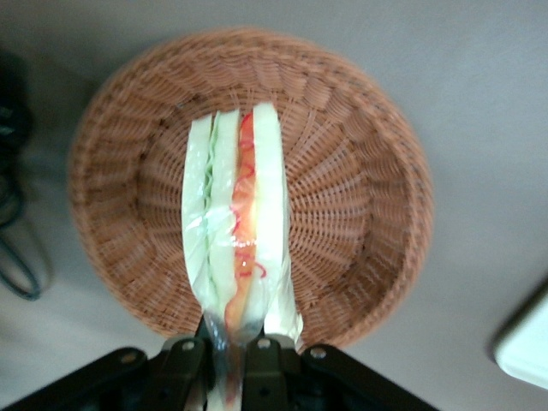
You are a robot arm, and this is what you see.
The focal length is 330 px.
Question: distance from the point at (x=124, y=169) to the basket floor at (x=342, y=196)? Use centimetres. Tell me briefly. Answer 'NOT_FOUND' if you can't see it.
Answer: Close to 19.4cm.

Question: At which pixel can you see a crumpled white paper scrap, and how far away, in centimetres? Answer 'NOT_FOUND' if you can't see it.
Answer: NOT_FOUND

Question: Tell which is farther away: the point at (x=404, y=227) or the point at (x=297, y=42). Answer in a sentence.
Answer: That's the point at (x=404, y=227).

